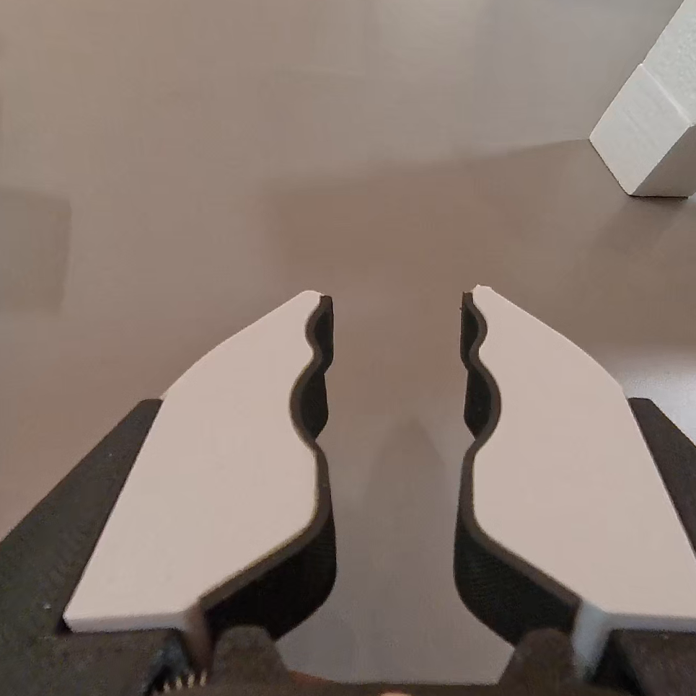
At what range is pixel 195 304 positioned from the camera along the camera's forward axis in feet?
0.668

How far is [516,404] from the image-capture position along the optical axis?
0.090 meters

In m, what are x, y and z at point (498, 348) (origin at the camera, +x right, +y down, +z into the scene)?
(0.028, 0.000, 0.102)

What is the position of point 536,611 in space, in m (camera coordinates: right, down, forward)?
(0.022, 0.030, 0.066)

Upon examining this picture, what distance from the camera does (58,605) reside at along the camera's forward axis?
68 millimetres

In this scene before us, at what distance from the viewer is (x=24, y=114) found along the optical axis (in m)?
0.232

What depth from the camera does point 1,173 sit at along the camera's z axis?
21.5 cm

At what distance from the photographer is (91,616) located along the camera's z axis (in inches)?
2.63

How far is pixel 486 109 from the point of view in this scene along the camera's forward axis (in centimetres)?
31.4

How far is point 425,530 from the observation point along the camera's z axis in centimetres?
17.8

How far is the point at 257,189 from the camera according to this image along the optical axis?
240 millimetres
